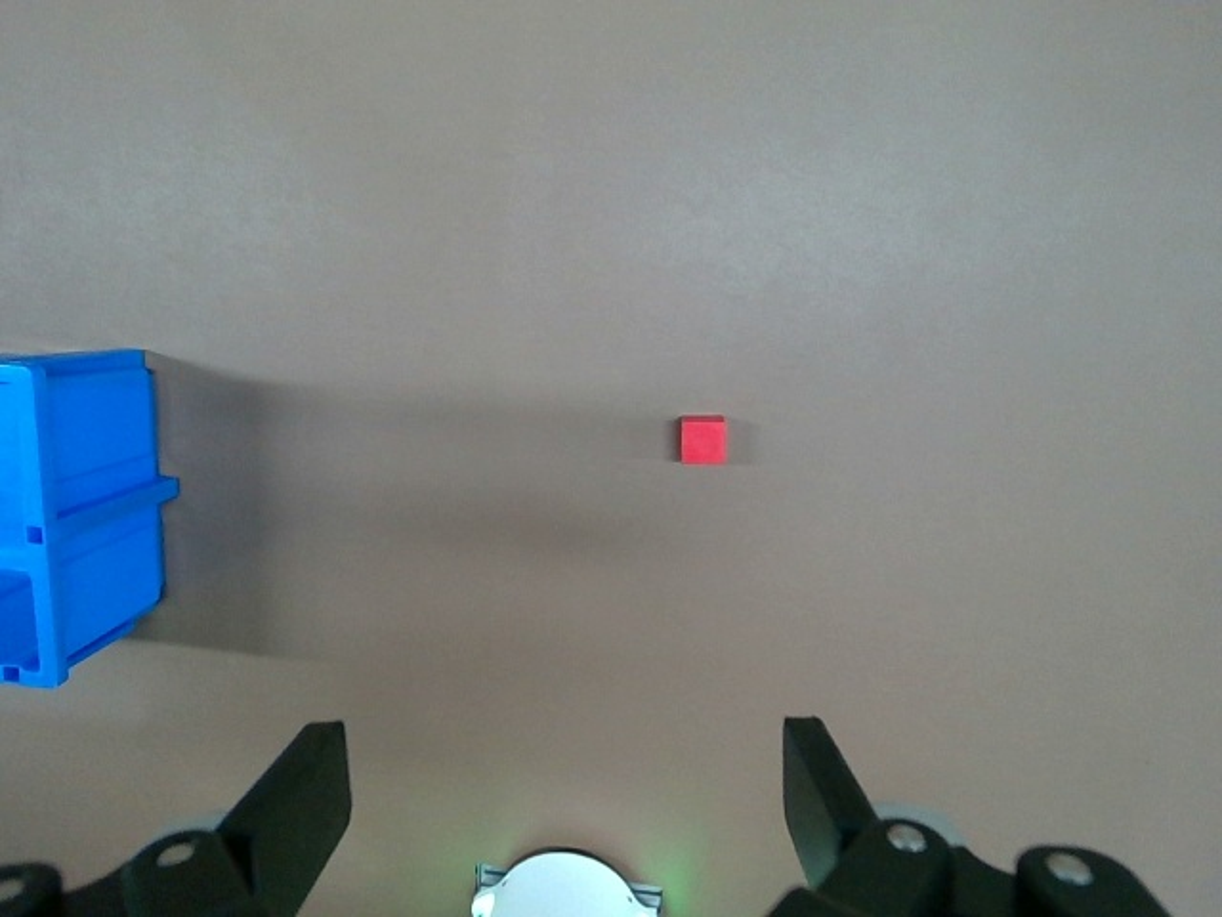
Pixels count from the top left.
- Compared to 1 in, is the red cube wider?
- Yep
- Report the depth value at the red cube. In inches, please. Use a full sentence.
- As far as I can tell, the red cube is 23.5 in from the camera.
